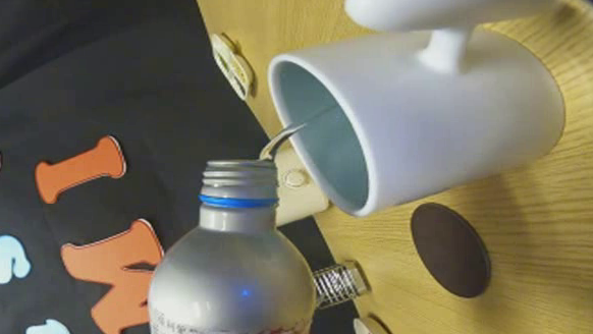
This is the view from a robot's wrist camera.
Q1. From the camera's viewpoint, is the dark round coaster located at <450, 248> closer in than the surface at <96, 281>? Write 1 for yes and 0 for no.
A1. 1

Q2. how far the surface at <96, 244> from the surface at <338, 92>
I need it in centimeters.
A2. My estimate is 87.6 centimeters.

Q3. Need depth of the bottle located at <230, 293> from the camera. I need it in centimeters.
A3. It's about 9.1 centimeters away.

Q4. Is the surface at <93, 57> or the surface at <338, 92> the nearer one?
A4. Should be the surface at <338, 92>.

